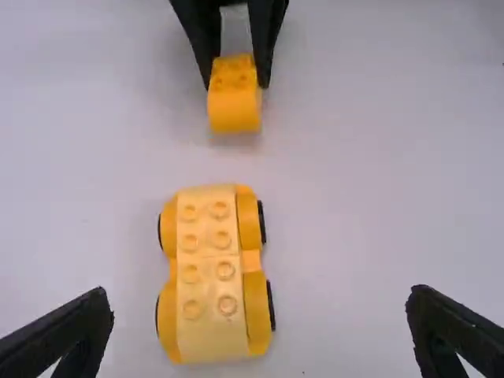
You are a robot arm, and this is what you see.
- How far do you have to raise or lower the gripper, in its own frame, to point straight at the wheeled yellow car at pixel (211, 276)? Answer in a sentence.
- For the arm to point straight at the wheeled yellow car at pixel (211, 276), its up/down shift in the end effector's frame is 1.2 inches down.
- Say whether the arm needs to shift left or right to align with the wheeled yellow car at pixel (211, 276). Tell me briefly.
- My answer: left.
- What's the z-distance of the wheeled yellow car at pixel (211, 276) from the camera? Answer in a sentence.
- The camera is 5.9 inches from the wheeled yellow car at pixel (211, 276).
